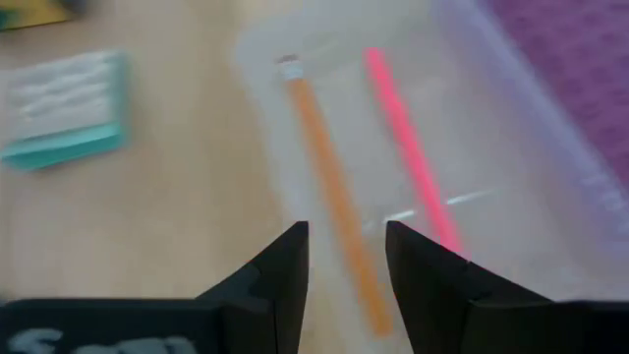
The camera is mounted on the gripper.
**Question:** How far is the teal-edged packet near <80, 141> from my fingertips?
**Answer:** 204 mm

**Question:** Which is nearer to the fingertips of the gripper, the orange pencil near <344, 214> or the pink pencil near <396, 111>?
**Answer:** the orange pencil

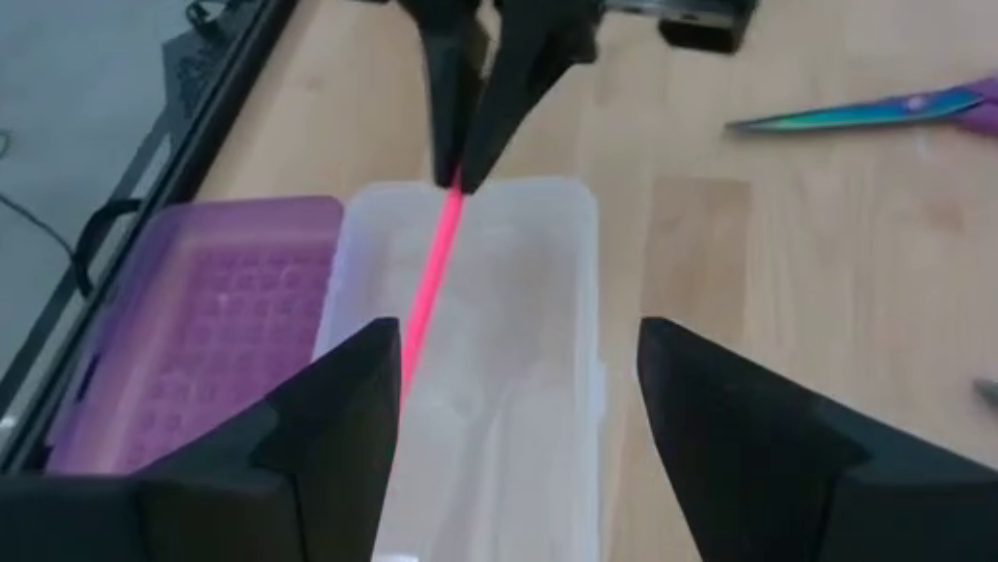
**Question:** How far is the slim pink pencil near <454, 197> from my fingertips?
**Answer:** 133 mm

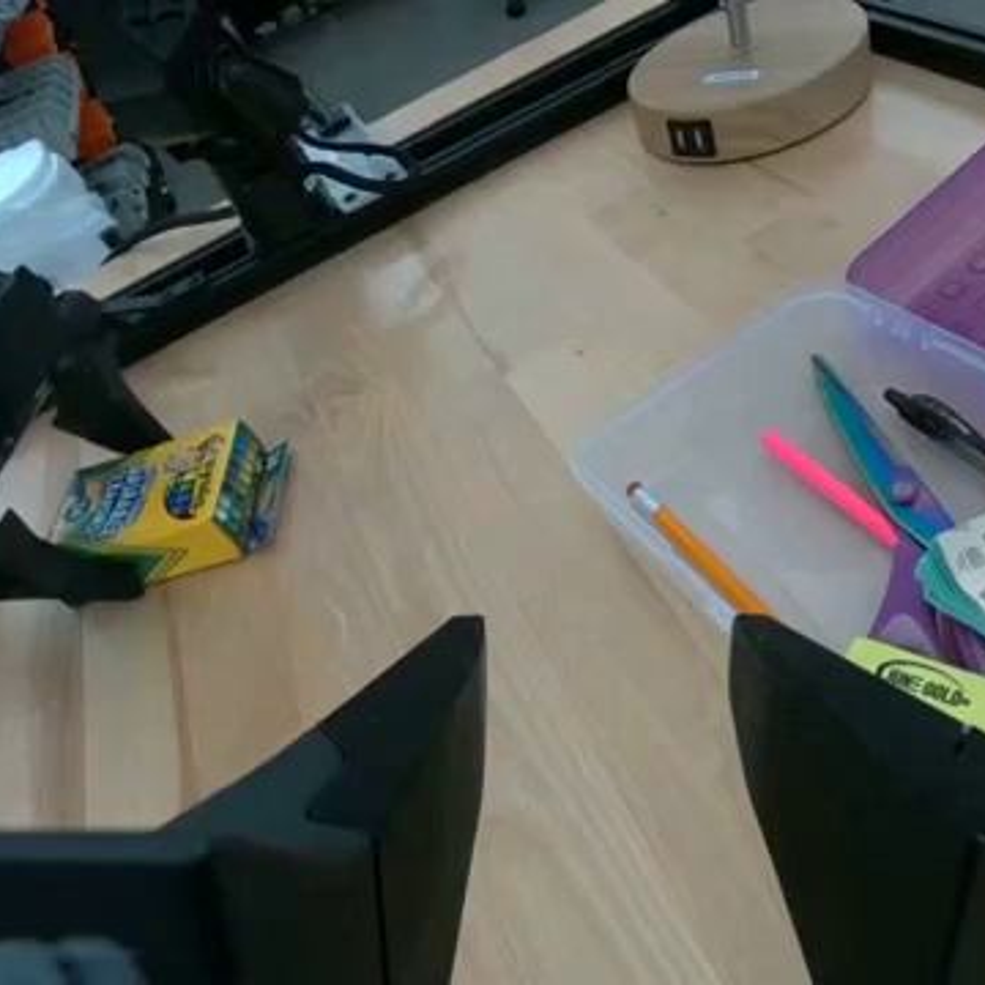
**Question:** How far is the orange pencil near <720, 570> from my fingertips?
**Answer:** 211 mm

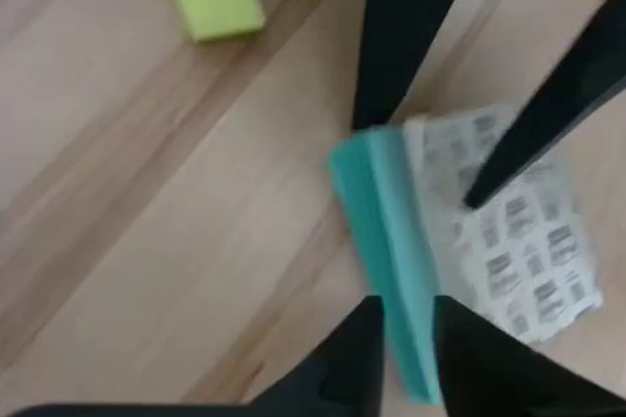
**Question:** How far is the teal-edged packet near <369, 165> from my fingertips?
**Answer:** 41 mm

